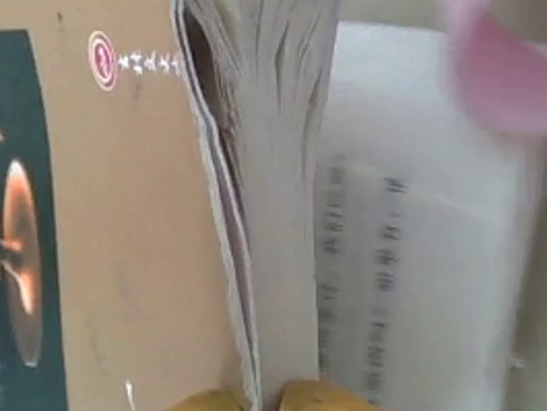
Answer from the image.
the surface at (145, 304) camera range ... 11.5 cm
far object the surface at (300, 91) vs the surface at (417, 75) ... the surface at (417, 75)
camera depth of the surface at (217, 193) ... 9.0 cm
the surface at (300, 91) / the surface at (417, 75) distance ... 5.4 cm
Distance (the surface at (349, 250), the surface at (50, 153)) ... 5.4 cm
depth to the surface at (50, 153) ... 13.4 cm
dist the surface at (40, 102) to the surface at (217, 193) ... 5.8 cm
